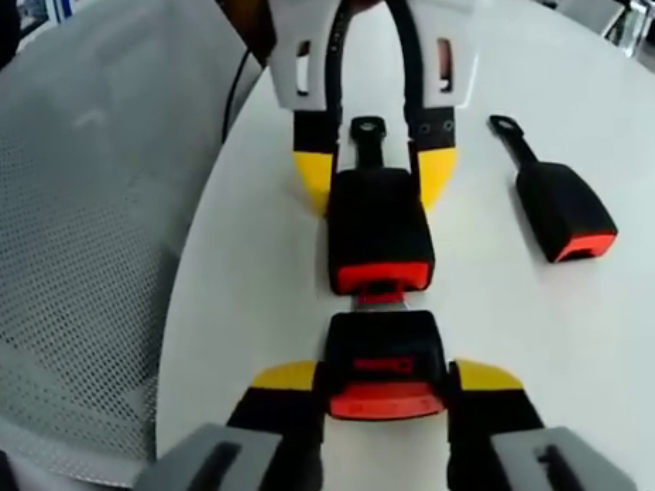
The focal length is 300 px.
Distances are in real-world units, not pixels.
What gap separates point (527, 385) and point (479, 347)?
34 millimetres

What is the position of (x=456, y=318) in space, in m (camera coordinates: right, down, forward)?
(0.064, 0.038, 0.137)

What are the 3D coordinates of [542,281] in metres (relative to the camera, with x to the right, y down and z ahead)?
(0.122, 0.023, 0.138)

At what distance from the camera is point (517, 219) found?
0.538 feet

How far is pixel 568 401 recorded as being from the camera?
0.099 m

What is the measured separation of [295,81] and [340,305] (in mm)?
112

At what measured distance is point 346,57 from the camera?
0.327m

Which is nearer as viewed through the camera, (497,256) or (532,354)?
(532,354)

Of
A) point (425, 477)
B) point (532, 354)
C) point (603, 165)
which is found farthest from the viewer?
point (603, 165)

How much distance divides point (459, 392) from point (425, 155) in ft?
0.363

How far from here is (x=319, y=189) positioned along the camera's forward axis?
0.163 m

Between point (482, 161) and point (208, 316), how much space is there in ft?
0.701

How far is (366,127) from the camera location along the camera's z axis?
225mm

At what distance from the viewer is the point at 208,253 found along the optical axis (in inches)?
7.06

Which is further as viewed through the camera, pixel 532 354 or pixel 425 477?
pixel 532 354

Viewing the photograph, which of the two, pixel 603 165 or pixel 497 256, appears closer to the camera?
pixel 497 256

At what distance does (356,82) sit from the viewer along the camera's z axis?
11.06 inches

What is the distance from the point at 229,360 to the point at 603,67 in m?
0.813

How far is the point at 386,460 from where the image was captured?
4.14 inches

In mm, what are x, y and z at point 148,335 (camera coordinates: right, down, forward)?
(-117, 57, 161)

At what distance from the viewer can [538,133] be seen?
21.3 cm

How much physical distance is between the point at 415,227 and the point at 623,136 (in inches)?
13.50

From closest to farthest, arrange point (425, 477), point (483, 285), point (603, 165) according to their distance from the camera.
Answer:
point (425, 477), point (483, 285), point (603, 165)
